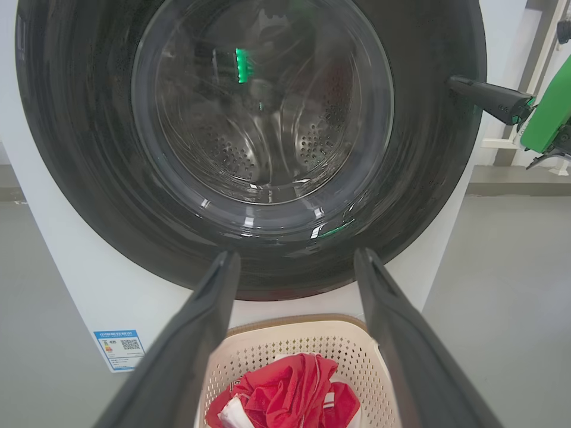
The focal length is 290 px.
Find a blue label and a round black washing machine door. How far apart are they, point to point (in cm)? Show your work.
Blue label: at (119, 347), depth ~ 50.6 cm
Round black washing machine door: at (74, 137), depth ~ 29.9 cm
Offset in the image plane ~ 32.3 cm
Depth offset = 50.6 - 29.9 = 20.7 cm
Total distance = sqrt(offset in the image plane**2 + depth offset**2) = sqrt(32.3**2 + 20.7**2) = 38.4 cm
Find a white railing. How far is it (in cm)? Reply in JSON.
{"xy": [498, 144], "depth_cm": 140.2}
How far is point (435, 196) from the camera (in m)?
0.38
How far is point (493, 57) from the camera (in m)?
0.35
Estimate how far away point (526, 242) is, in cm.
109.0
